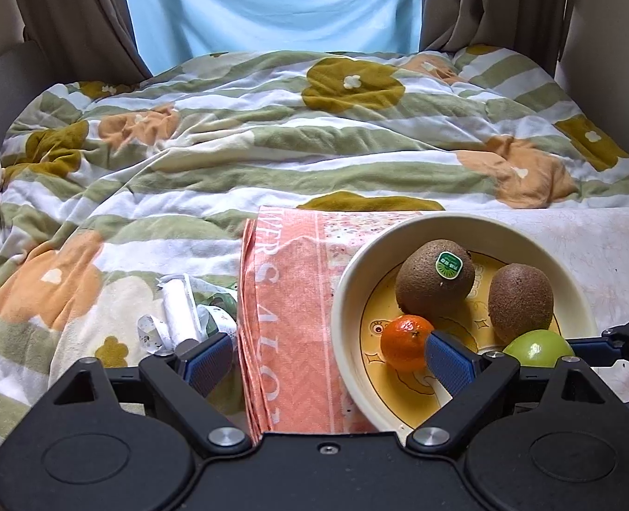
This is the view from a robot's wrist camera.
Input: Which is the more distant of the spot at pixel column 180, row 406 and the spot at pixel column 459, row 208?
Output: The spot at pixel column 459, row 208
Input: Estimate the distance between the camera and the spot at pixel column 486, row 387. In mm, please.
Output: 77 mm
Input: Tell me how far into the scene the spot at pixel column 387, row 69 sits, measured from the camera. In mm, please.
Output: 801 mm
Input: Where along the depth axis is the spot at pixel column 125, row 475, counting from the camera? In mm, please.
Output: 45 mm
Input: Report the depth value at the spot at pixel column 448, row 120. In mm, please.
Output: 705 mm
